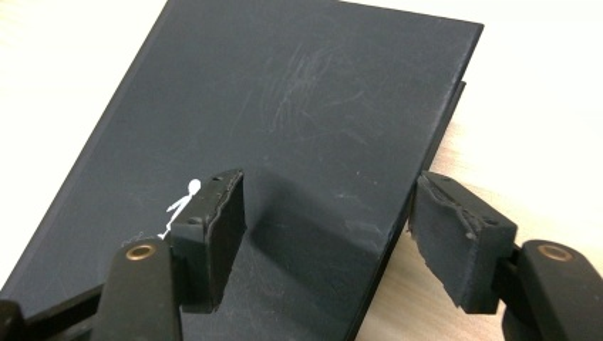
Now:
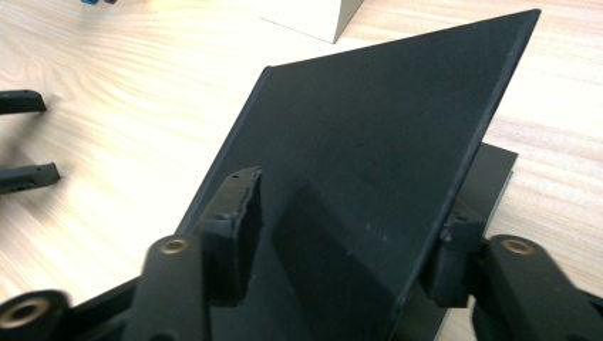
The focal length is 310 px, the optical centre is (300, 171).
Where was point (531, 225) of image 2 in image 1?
[485, 143]
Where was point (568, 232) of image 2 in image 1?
[526, 147]
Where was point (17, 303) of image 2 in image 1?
on the gripper
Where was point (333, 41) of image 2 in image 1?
out of view
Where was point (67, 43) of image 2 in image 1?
out of view
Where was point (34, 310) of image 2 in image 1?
on the gripper
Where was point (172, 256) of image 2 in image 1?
on the gripper
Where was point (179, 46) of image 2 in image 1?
out of view
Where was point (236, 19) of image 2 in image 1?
out of view
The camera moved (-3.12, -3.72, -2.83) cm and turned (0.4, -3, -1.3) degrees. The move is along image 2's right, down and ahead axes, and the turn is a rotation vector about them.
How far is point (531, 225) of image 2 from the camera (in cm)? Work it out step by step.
Match in image 1: (485, 143)
Lens distortion: small
With the camera's turn undone = (485, 143) rotated by (-0.4, 3, 1.3) degrees = (508, 149)
Shift in y = 149 − 225 = -76 px
Pixels from centre = 149 − 171 = -22 px
Depth = (focal length × move down − pixels from centre × move ahead) / shift = (310 × (-3.72) − (-22) × (-2.83)) / (-76) = (-1153.2 − 62.26) / (-76) = -1215.46 / (-76) = 16.0 cm
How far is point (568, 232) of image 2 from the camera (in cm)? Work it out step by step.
Match in image 1: (526, 147)
Lens distortion: small
With the camera's turn undone = (526, 147) rotated by (-0.4, 3, 1.3) degrees = (552, 154)
Shift in y = 154 − 232 = -78 px
Pixels from centre = 154 − 171 = -17 px
Depth = (focal length × move down − pixels from centre × move ahead) / shift = (310 × (-3.72) − (-17) × (-2.83)) / (-78) = (-1153.2 − 48.11) / (-78) = -1201.31 / (-78) = 15.4 cm
